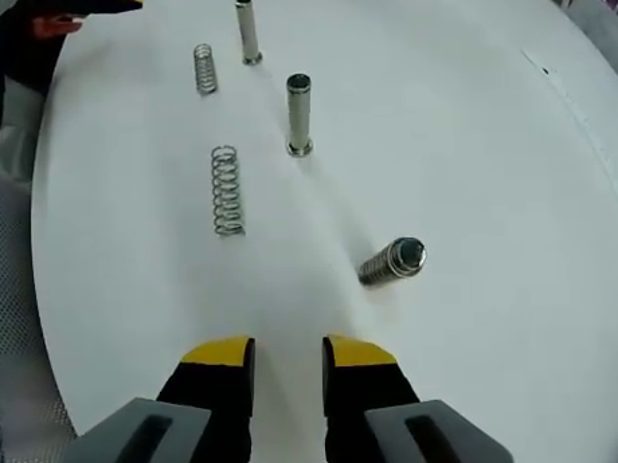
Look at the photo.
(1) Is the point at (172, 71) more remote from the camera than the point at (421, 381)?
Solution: yes
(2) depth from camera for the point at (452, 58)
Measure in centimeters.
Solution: 21.1 cm
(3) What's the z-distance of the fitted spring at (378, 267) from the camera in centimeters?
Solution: 12.3 cm
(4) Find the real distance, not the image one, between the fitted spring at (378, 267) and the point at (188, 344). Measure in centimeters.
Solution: 10.4 cm
